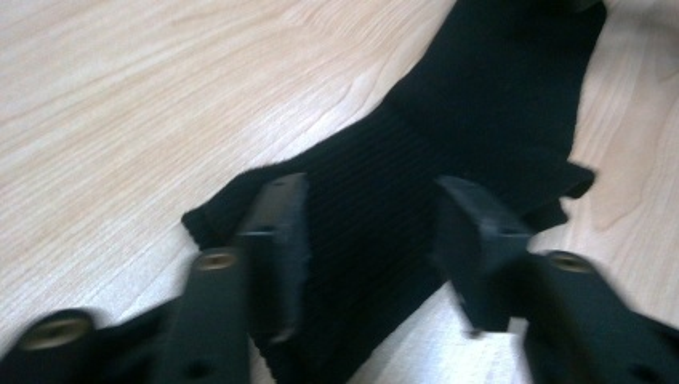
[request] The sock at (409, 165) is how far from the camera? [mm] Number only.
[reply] 138
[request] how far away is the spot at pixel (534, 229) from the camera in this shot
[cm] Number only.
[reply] 13.3
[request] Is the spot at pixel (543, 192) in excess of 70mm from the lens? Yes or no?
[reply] Yes
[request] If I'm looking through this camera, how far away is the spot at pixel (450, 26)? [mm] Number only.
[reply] 198
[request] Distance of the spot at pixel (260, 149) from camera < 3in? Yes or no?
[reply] No
